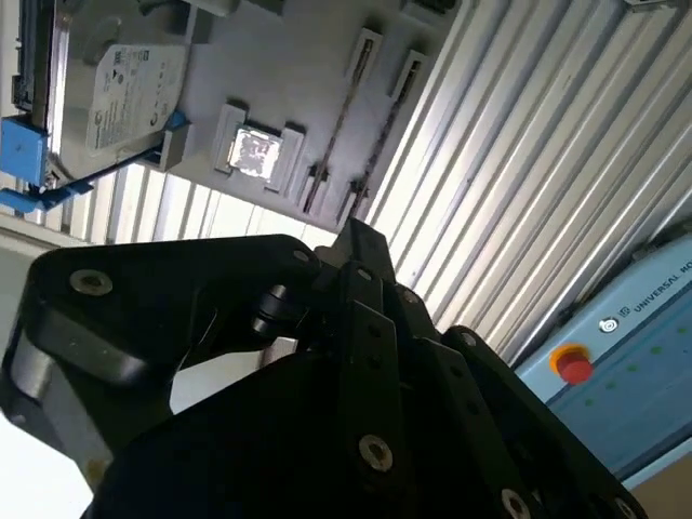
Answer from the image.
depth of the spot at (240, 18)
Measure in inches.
11.9
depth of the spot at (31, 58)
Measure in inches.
7.2
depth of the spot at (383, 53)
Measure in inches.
12.2
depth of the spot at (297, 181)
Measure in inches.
13.8
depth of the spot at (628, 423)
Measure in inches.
17.7
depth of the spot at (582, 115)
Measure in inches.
13.3
